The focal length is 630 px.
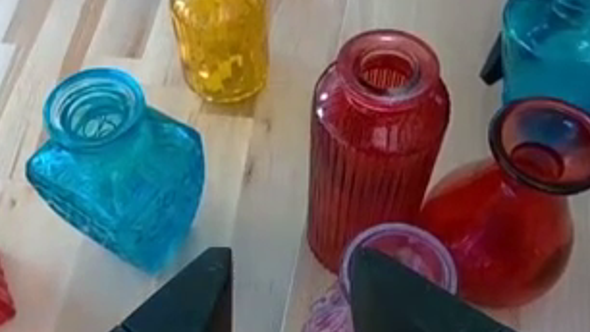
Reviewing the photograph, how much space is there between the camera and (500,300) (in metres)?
0.29

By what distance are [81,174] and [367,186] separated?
0.435 ft

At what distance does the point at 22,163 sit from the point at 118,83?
0.17 m

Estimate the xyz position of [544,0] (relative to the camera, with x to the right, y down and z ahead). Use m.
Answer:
(0.121, -0.081, 0.315)

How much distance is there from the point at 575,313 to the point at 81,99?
25.3cm

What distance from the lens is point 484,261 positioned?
0.28 meters

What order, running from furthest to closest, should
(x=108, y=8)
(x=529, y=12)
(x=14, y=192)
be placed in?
(x=108, y=8) > (x=14, y=192) > (x=529, y=12)

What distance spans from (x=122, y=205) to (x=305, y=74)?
0.20 m

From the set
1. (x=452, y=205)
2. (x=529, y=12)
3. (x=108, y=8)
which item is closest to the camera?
(x=452, y=205)

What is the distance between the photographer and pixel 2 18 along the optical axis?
478mm

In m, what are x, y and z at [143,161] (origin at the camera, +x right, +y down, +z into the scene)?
(-0.072, -0.002, 0.289)

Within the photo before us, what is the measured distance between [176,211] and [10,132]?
174 millimetres

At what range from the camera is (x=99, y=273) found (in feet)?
1.20

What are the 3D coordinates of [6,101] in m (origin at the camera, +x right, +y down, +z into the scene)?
(-0.208, -0.047, 0.434)

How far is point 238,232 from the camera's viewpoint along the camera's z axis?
37.9 centimetres

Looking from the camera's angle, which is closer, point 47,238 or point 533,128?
point 533,128

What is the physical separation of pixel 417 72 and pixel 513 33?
4.68 inches

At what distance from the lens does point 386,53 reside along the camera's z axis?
224 mm

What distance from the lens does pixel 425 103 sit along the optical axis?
0.719 feet

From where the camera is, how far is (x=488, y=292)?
0.29 metres

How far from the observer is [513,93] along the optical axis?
0.33 metres

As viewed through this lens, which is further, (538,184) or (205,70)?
(205,70)

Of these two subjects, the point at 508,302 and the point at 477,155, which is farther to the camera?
the point at 477,155
